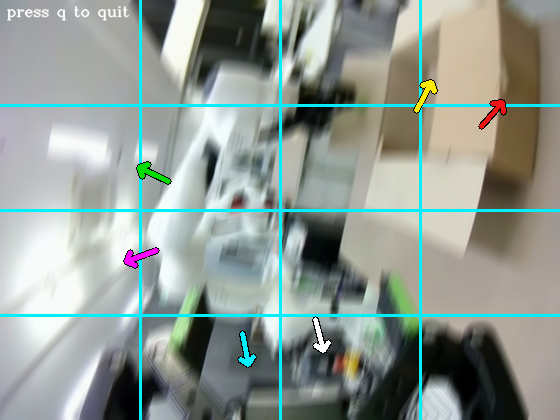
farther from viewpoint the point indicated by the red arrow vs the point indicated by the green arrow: The point indicated by the green arrow
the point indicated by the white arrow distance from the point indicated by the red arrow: 2.54 metres
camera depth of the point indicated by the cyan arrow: 4.12 metres
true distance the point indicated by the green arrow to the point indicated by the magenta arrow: 1.31 metres
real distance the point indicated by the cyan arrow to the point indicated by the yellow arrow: 4.28 metres
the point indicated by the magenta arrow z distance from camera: 4.07 metres
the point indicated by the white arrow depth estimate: 2.51 metres
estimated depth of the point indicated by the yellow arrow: 0.65 metres
